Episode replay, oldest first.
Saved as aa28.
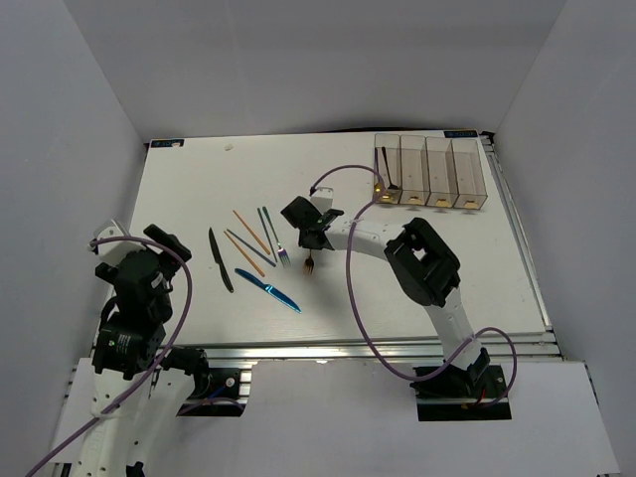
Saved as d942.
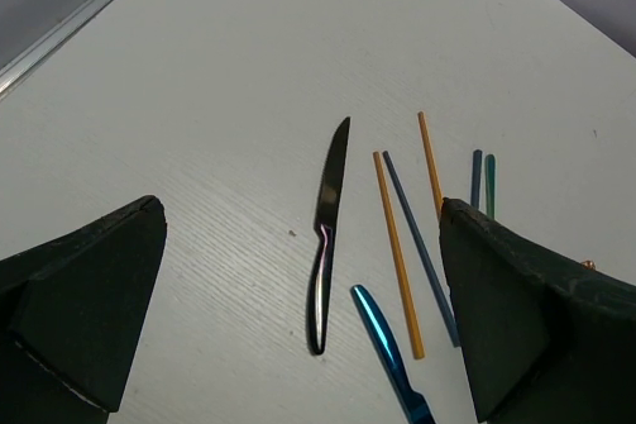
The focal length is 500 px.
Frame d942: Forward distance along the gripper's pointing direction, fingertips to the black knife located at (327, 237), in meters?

About 0.135 m.

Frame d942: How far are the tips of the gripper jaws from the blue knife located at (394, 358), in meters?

It measures 0.308 m.

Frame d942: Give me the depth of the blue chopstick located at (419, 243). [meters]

0.457 m from the camera.

